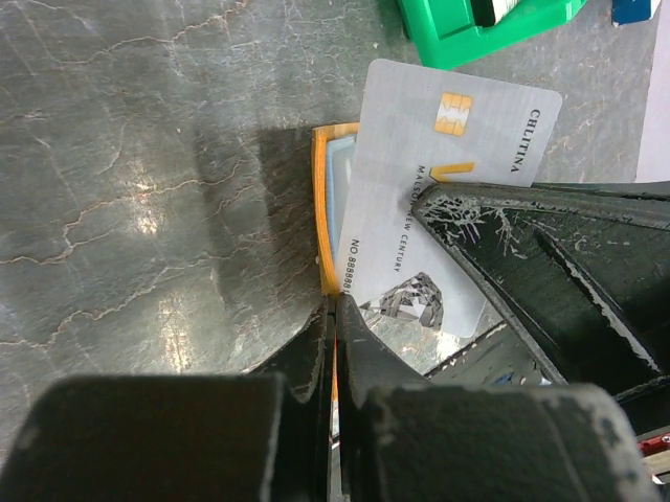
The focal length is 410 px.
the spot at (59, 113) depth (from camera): 12.8 cm
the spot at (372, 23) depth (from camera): 20.9 cm
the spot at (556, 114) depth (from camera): 11.0 cm
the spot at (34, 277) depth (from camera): 13.1 cm
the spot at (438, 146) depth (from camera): 12.2 cm
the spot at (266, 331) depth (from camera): 19.8 cm
